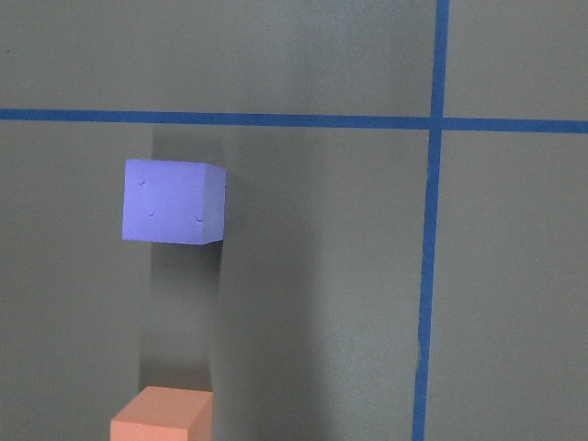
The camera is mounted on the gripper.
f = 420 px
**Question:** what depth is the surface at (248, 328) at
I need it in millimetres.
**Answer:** I'd say 370 mm.

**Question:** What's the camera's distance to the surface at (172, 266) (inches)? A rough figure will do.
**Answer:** It's about 15 in away.

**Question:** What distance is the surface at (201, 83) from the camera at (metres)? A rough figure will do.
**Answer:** The surface at (201, 83) sits about 0.37 m away.

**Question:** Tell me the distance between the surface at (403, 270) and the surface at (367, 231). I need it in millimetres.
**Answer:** Best guess: 45 mm.

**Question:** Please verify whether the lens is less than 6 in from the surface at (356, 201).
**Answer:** No.

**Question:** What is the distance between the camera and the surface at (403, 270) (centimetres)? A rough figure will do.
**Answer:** The depth is 36 cm.

